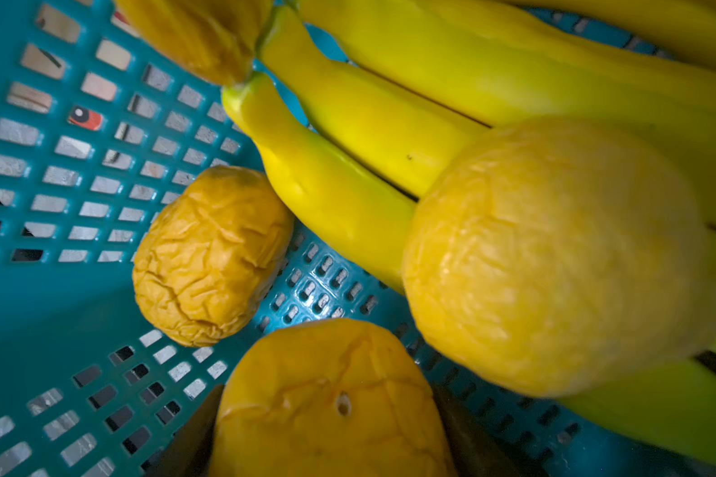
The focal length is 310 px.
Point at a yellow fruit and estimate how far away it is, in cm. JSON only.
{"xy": [329, 420], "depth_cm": 6.3}
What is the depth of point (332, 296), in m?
0.15
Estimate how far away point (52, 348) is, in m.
0.12
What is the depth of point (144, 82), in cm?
10.2
